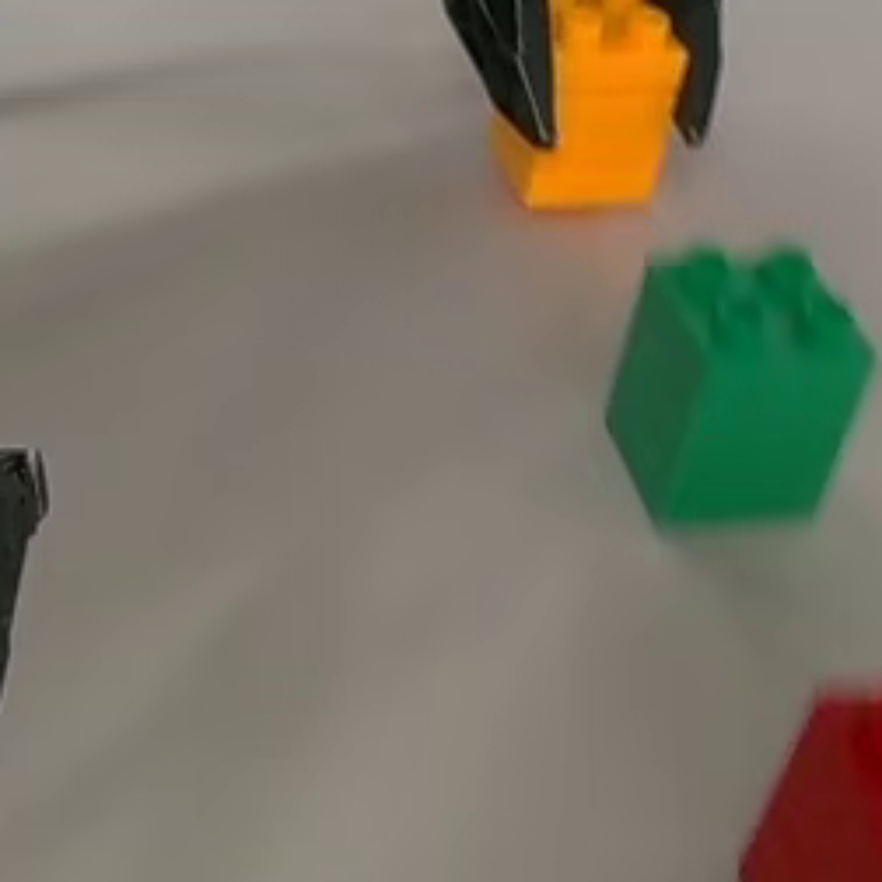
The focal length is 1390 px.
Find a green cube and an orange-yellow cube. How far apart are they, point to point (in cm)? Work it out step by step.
Green cube: pixel (736, 383), depth ≈ 22.4 cm
Orange-yellow cube: pixel (589, 92), depth ≈ 30.6 cm
Offset across the image ≈ 6.6 cm
Depth offset = 30.6 - 22.4 = 8.2 cm
Straight-line distance = √(offset across the image² + depth offset²) = √(6.6² + 8.2²) = 10.5 cm
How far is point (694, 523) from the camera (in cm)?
24.3
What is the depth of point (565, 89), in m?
0.304
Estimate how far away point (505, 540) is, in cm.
23.4
